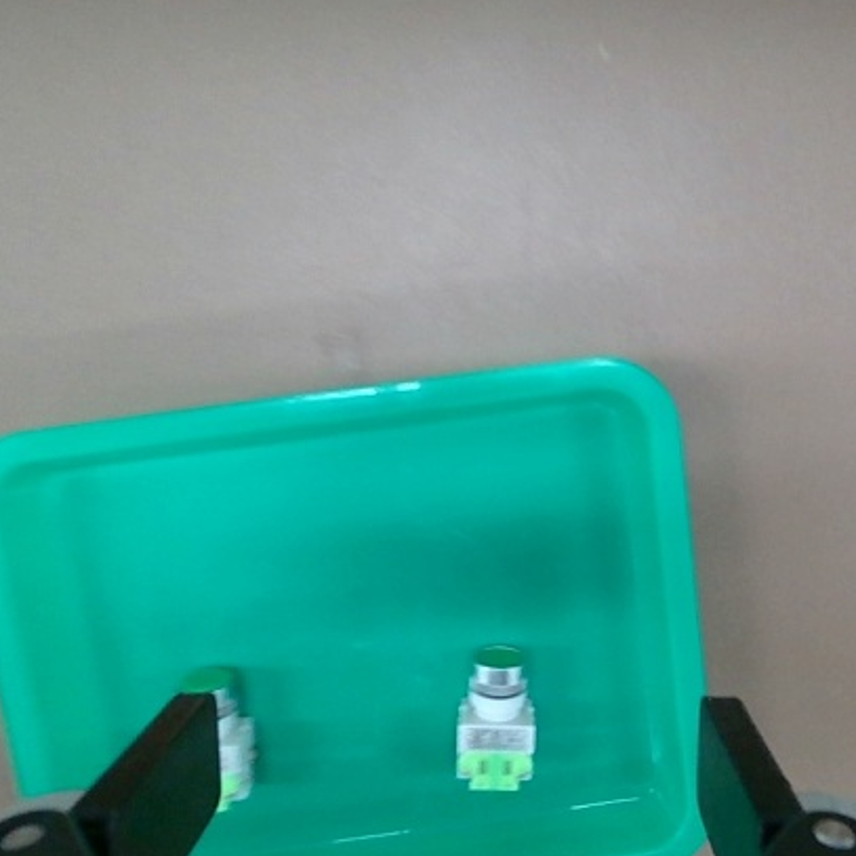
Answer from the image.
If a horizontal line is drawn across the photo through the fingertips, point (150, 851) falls below it.
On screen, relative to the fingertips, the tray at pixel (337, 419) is higher.
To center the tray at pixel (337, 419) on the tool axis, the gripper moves 7.1 centimetres left and 3.8 centimetres up.
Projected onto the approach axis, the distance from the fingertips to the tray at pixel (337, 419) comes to 21.5 centimetres.
